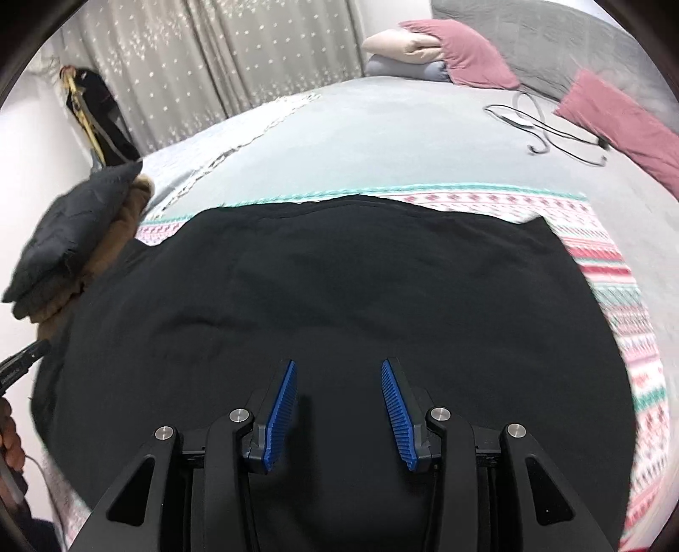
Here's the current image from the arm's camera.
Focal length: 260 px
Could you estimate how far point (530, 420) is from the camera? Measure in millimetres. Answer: About 120 millimeters.
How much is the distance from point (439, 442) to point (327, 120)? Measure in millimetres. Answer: Somewhere around 729 millimeters.
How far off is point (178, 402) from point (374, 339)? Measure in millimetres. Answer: About 137 millimeters.
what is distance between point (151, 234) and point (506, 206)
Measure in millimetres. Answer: That's roughly 584 millimeters.
